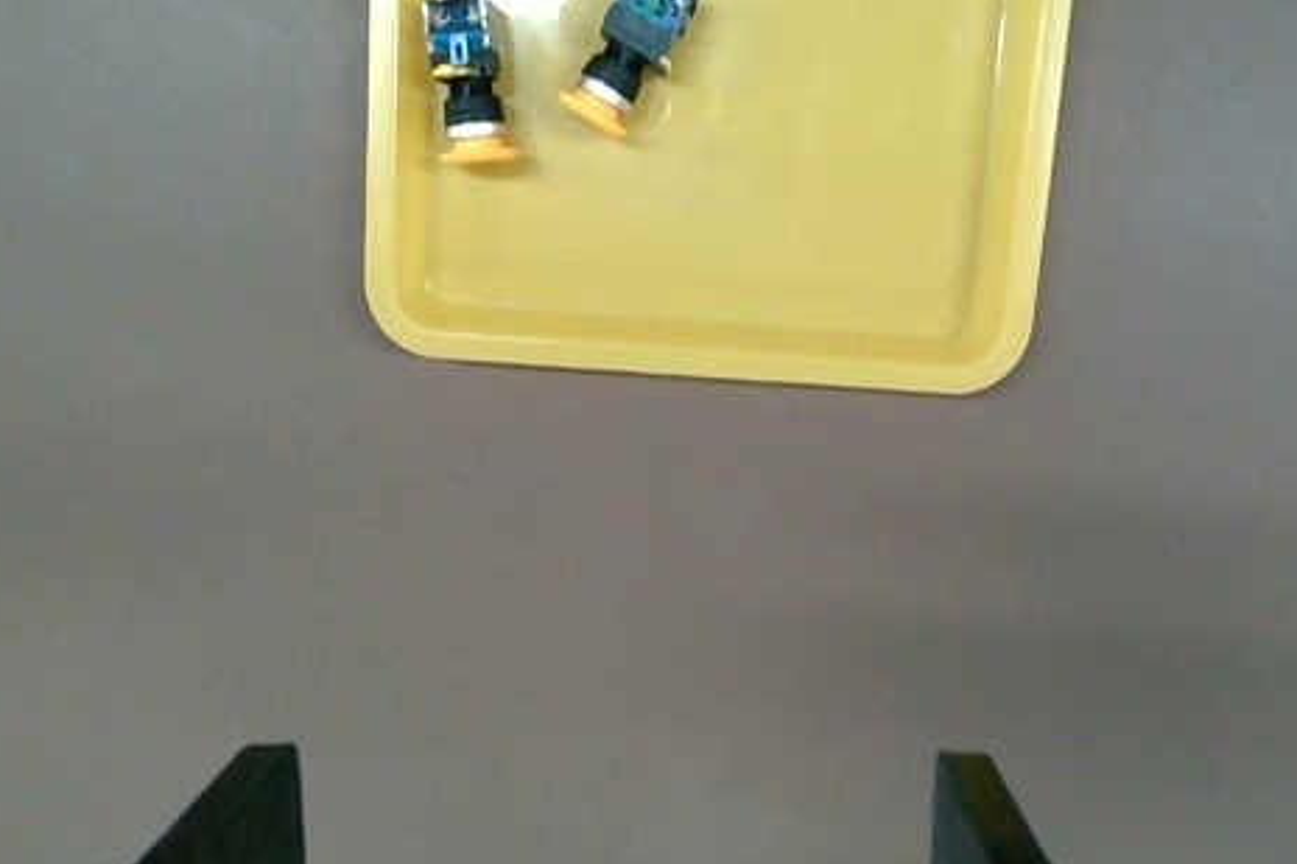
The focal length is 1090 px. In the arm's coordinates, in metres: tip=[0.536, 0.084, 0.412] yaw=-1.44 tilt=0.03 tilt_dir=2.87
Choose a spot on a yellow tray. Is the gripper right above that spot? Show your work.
Yellow tray: pixel (820, 202)
Going straight down, the gripper lands at: (681, 383)
Offset right in the image ~ 0.073 m
Offset up in the image ~ 0.093 m
Image right, in the arm's axes = (cos(yaw), sin(yaw)) = (cos(-1.44), sin(-1.44)) = (0.130, -0.991)
Image up, in the arm's axes = (-sin(yaw), cos(yaw)) = (0.991, 0.130)
Move = offset right * image right + offset up * image up = 0.073 * (0.130, -0.991) + 0.093 * (0.991, 0.130) = (0.102, -0.060) m
Target = tip + move = (0.536, 0.084) + (0.102, -0.060) = (0.638, 0.024) m
Length of the move = sqrt(0.102**2 + (-0.060)**2) = 0.118 m
Lined up (within 0.02 m)? 0.118 >= 0.02, so no
